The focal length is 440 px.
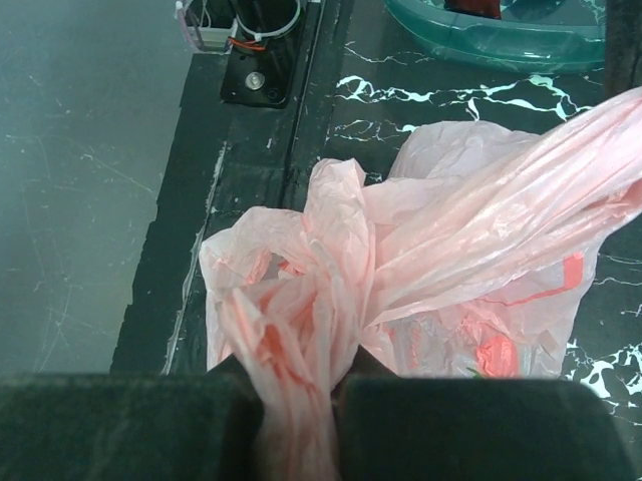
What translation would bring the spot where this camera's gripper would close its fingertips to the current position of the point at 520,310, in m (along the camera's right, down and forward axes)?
(0.130, 0.023, 0.124)

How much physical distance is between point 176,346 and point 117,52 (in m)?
0.332

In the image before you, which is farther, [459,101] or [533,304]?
[459,101]

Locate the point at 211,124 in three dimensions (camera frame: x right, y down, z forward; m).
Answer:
(-0.110, -0.116, 0.433)

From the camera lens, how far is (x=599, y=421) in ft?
0.109

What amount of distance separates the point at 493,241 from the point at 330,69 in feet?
1.244

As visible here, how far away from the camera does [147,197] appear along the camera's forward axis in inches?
16.55

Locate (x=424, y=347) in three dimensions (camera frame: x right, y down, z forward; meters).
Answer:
(0.066, 0.068, 0.278)

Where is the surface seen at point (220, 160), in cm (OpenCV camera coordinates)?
(-9.8, -7.7, 41.9)

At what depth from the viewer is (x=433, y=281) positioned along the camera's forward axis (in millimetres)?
98

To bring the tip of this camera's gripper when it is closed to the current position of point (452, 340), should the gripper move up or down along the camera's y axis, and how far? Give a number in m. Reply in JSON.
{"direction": "down", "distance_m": 0.043}

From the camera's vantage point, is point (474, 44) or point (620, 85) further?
point (474, 44)

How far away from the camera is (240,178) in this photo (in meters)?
0.416

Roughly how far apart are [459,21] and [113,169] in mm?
345

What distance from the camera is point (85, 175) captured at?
0.438 meters

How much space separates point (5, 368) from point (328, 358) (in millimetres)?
439

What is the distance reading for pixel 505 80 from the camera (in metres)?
0.403

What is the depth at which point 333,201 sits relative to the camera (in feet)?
0.403

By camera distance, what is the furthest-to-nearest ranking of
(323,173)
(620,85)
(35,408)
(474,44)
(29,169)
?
(29,169) → (474,44) → (323,173) → (620,85) → (35,408)

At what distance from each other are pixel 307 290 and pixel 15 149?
499 millimetres

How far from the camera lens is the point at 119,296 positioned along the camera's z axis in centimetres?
39.8

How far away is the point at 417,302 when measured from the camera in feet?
0.331

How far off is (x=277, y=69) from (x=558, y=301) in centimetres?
32.6

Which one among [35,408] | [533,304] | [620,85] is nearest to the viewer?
[35,408]

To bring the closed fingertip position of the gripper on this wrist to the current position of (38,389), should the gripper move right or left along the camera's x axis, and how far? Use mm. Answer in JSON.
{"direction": "left", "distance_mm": 16}

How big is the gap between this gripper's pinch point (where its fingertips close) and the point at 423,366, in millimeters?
160

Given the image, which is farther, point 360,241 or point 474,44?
point 474,44
